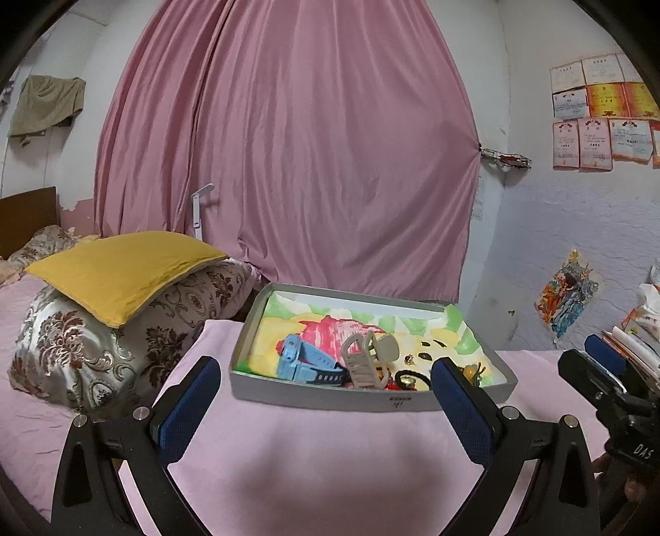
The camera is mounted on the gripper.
The distance between the lens and point (463, 170) is 1180 millimeters.
The distance between the lens and point (423, 391) is 222 millimeters.
The distance between the lens and point (490, 386) is 232 millimeters.
The distance between the lens and point (249, 390) is 216 millimeters.
The distance between the lens and point (494, 317) is 1266 millimeters.
The distance between the lens and point (253, 194) is 1252 millimeters.
